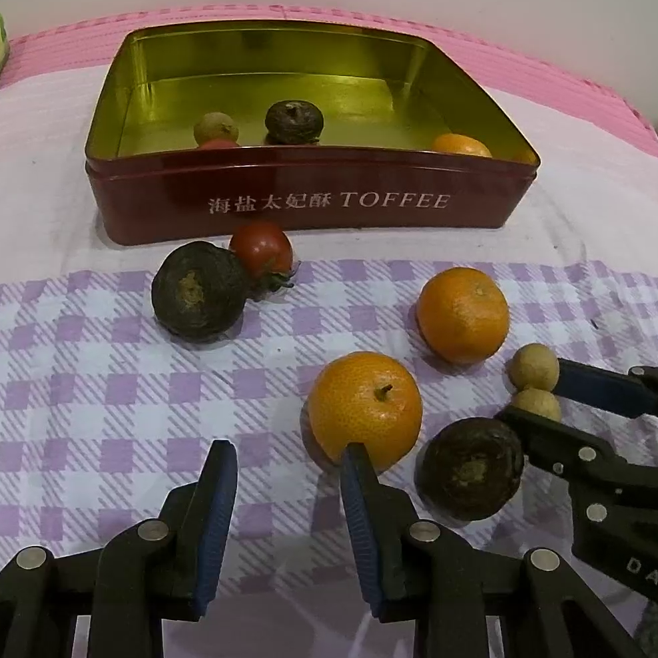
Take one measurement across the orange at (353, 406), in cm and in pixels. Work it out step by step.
Physical size ≈ 3.9 cm
Opposite edges: (308, 397), (421, 421)
Apparent size = √((421 - 308)² + (421 - 397)²) = 116 px
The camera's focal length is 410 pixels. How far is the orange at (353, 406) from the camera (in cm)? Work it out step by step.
Distance = focal length · physical size / apparent size = 410 · 3.9 / 116 = 13.8 cm
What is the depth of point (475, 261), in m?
0.203
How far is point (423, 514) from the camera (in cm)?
14.1
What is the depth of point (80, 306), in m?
0.165
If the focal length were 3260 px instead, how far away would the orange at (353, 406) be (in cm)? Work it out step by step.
Distance = focal length · physical size / apparent size = 3260 · 3.9 / 116 = 109.6 cm
